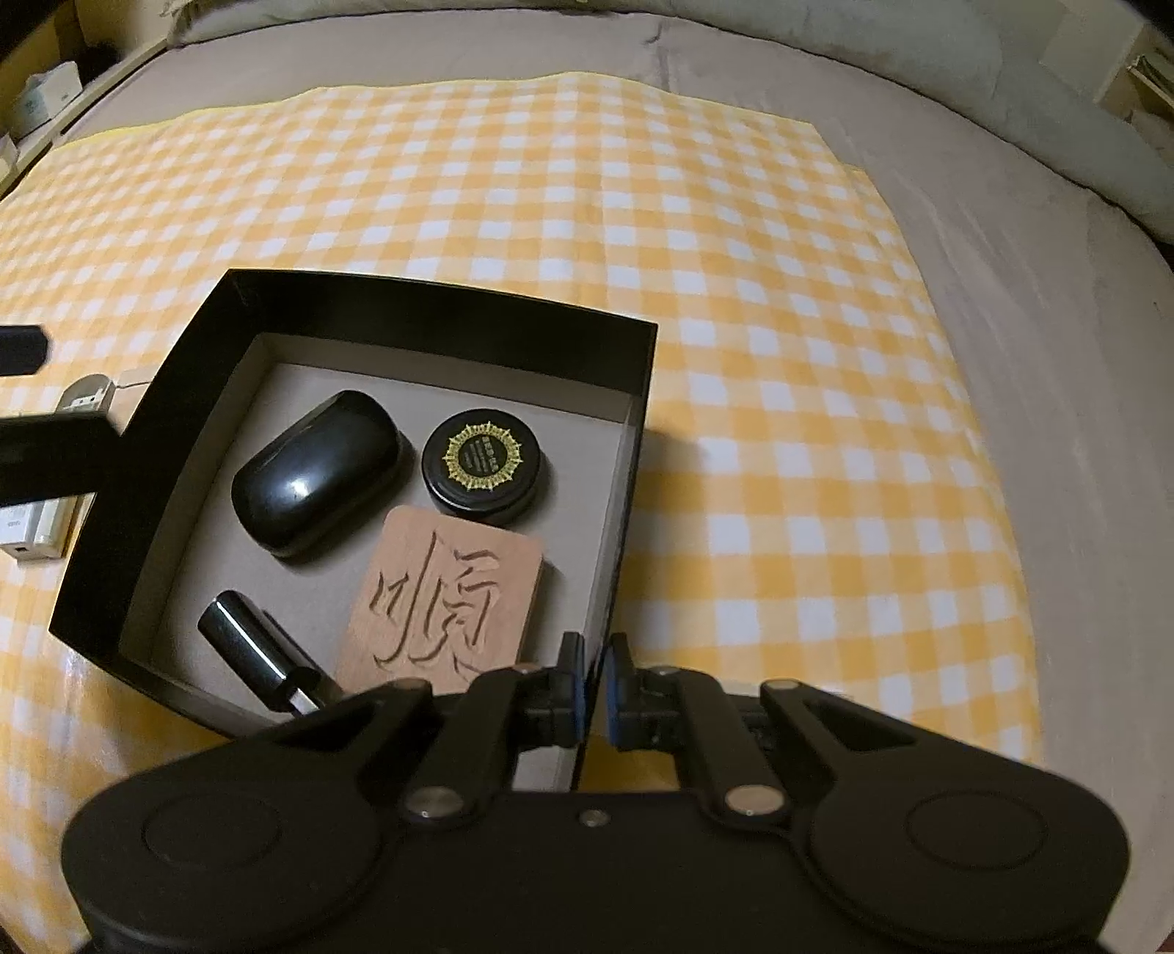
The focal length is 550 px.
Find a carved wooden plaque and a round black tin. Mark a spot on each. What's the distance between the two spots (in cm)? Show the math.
Carved wooden plaque: at (446, 594), depth ≈ 18.8 cm
Round black tin: at (483, 459), depth ≈ 21.4 cm
Offset in the image plane ≈ 5.1 cm
Depth offset = 21.4 - 18.8 = 2.6 cm
Distance = sqrt(offset in the image plane^2 + depth offset^2) = sqrt(5.1^2 + 2.6^2) = 5.7 cm
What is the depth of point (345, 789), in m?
0.053
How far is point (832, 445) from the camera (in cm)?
26.3
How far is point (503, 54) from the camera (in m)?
0.434
